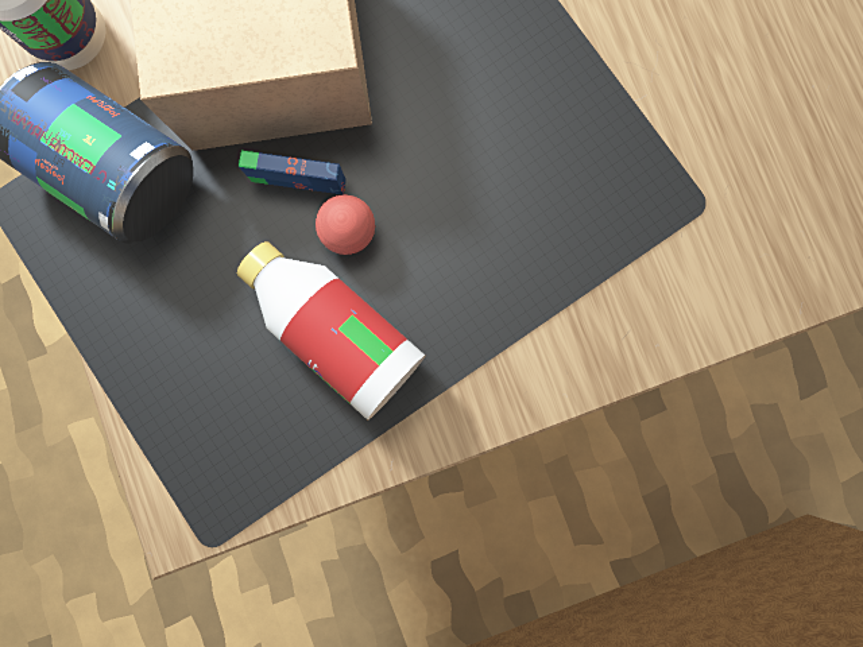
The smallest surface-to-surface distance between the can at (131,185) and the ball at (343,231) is 3.6 in.
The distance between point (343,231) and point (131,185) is 5.2 in.
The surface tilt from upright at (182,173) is 0 deg.
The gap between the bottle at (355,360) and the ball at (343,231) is 0.5 in.
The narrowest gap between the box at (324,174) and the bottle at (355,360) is 1.8 in.
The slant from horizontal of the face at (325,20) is 0 deg.
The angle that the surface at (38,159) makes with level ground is 37 deg.
